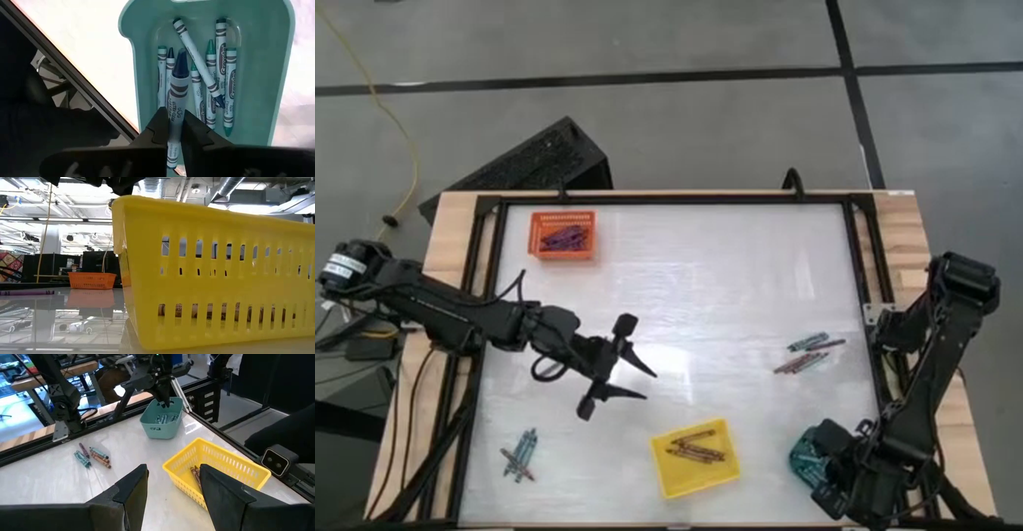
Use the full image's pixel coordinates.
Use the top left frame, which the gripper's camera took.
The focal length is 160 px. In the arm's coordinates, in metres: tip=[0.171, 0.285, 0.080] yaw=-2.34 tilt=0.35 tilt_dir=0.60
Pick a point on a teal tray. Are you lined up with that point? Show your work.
Teal tray: pixel (280, 73)
Spot straight below the gripper: (190, 92)
Error right in the picture: about 0.059 m
Error up in the picture: about 0.031 m
Picture right, in the arm's axes = (cos(yaw), sin(yaw)) = (cos(-2.34), sin(-2.34)) = (-0.696, -0.718)
Picture up, in the arm's axes = (-sin(yaw), cos(yaw)) = (0.718, -0.696)
Move = error right * picture right + error up * picture up = 0.059 * (-0.696, -0.718) + 0.031 * (0.718, -0.696) = (-0.019, -0.064) m
Goal = tip + move = (0.171, 0.285) + (-0.019, -0.064) = (0.152, 0.221) m
Distance to move = sqrt((-0.019)^2 + (-0.064)^2) = 0.067 m
Lined up (within 0.02 m)? 0.067 >= 0.02, so no
